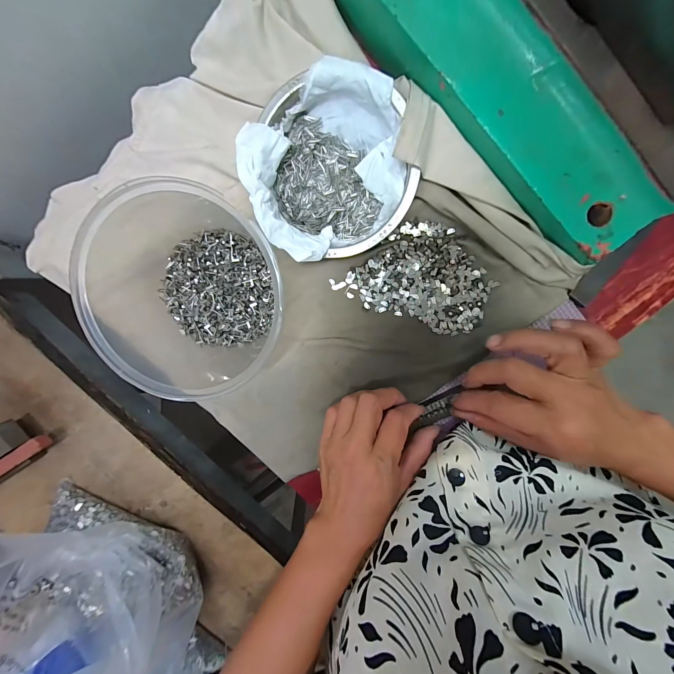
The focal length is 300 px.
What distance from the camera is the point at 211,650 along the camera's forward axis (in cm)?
30.1

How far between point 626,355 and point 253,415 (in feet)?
4.398

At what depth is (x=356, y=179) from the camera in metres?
0.233

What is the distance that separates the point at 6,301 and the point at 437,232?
38.0cm

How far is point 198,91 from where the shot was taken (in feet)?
0.761

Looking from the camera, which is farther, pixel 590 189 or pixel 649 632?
pixel 590 189

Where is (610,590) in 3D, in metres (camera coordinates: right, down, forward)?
(0.141, 0.131, 0.152)

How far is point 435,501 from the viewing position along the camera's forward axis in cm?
21.6

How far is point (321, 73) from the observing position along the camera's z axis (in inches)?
7.73

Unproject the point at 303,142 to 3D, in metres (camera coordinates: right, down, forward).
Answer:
(-0.026, -0.152, 0.232)

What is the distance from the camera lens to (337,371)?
0.269m

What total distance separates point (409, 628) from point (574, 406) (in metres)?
0.160

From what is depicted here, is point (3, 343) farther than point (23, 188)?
No

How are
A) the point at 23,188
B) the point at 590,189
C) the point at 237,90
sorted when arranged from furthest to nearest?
1. the point at 23,188
2. the point at 237,90
3. the point at 590,189

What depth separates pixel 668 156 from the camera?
0.165 m

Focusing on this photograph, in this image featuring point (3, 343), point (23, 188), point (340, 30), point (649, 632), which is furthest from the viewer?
point (23, 188)

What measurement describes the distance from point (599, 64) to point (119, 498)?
1.570ft

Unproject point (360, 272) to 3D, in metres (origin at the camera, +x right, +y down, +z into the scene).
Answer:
(0.020, -0.054, 0.246)

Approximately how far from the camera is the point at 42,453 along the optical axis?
272mm

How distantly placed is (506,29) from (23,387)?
0.445 m

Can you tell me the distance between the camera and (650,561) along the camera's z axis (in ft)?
0.515

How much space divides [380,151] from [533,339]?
174 millimetres

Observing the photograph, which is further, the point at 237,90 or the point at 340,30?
the point at 237,90
